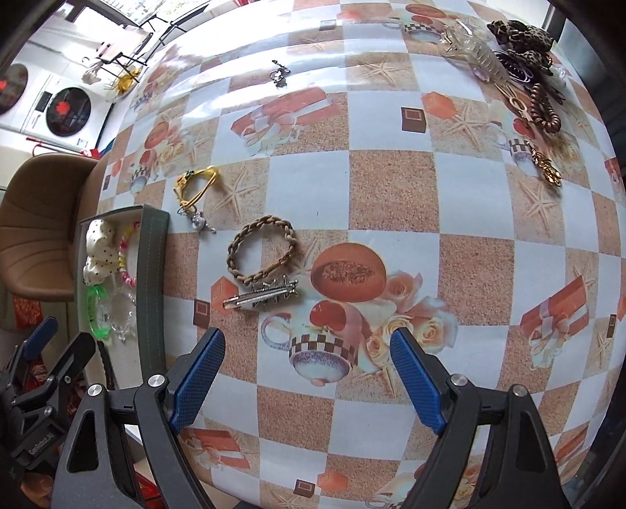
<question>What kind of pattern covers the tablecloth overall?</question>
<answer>Checkered, with cups, roses and starfish</answer>
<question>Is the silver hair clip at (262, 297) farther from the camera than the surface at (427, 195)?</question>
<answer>Yes.</answer>
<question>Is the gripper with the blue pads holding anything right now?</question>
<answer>No, nothing between its fingers</answer>
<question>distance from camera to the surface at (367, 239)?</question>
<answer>Estimated at 0.166 m.</answer>
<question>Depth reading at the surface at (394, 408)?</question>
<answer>Somewhere near 0.154 m.</answer>
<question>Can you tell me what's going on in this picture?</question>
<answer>A black gripper with blue pads reaches over a patterned tablecloth scattered with bracelets and other small accessories, with an open box of trinkets on the left.</answer>
